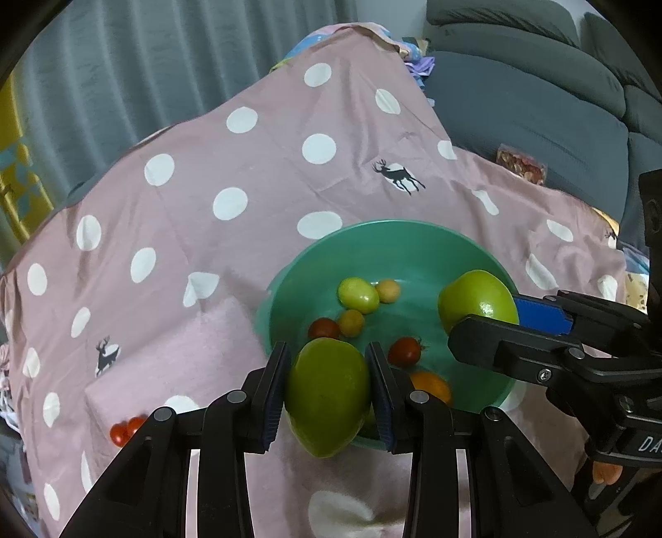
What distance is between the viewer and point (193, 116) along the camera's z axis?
0.671m

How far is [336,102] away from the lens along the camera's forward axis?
1.413 ft

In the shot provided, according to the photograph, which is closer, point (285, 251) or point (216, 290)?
point (216, 290)

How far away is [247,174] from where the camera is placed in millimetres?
442

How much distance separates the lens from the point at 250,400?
0.077m

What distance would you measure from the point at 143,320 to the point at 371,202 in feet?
1.340

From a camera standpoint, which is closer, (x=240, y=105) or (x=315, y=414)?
(x=315, y=414)

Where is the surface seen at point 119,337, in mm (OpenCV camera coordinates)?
(-325, 84, 290)

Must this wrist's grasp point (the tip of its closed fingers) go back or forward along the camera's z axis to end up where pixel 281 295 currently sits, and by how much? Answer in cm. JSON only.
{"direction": "forward", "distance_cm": 8.3}

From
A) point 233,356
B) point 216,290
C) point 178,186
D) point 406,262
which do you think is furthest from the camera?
point 178,186

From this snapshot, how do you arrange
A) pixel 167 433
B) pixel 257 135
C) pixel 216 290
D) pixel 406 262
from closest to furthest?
1. pixel 167 433
2. pixel 406 262
3. pixel 216 290
4. pixel 257 135

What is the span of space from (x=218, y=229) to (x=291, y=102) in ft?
1.038

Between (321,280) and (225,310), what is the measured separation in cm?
11.1

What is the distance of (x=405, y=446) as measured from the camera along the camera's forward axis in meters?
0.065

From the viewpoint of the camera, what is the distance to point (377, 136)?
441 mm

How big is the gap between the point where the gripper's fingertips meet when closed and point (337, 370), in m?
0.038

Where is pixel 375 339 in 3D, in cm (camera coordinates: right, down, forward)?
(4.6, 5.7, 24.6)

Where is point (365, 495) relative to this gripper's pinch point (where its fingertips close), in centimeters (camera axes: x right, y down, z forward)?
(2.6, 11.5, 0.2)

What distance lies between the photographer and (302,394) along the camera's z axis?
8.8cm

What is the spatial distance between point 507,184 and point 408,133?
0.800 ft

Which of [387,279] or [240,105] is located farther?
[240,105]

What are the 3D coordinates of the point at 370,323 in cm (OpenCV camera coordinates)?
(4.3, 4.2, 25.9)

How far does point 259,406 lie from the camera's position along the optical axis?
76 mm

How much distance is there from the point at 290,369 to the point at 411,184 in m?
0.431

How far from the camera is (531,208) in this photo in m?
0.392

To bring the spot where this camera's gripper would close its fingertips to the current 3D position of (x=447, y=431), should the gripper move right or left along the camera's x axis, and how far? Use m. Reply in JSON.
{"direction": "right", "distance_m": 0.035}

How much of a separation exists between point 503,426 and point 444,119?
2.152 ft
